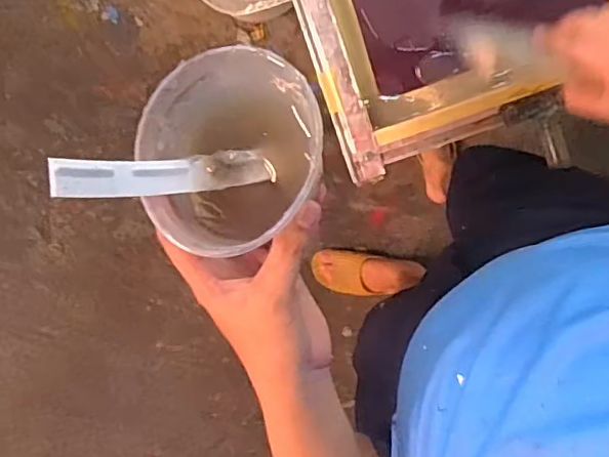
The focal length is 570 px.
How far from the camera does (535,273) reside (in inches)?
14.62

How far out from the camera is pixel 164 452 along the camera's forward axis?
1409 millimetres

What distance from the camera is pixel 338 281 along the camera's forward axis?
1317 millimetres

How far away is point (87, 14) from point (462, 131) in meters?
0.972

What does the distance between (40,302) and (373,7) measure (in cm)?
110.4

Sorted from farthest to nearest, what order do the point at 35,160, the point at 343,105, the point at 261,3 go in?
the point at 35,160
the point at 261,3
the point at 343,105

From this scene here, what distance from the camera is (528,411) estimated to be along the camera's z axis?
0.297 metres

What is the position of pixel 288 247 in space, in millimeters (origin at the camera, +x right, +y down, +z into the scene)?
(-10, 11, 348)

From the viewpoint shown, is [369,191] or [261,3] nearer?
[261,3]

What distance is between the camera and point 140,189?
1.089 ft

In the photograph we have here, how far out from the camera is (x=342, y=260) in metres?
1.319

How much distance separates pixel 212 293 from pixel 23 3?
3.938 feet

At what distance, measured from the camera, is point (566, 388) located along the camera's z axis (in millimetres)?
291

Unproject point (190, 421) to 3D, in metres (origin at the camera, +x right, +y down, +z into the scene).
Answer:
(-0.281, 0.475, 1.411)

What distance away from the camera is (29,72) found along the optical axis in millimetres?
1294

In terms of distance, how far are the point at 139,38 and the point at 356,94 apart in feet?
2.652

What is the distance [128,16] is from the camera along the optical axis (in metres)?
1.265

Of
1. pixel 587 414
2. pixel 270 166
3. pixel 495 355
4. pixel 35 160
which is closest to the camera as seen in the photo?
pixel 587 414

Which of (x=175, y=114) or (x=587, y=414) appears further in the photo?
(x=175, y=114)

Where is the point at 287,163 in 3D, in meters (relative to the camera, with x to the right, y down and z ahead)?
(-0.011, -0.044, 0.388)

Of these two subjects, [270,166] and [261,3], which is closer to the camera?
[270,166]

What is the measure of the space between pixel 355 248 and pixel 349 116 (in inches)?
27.53

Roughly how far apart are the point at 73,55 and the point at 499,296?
1.199 m
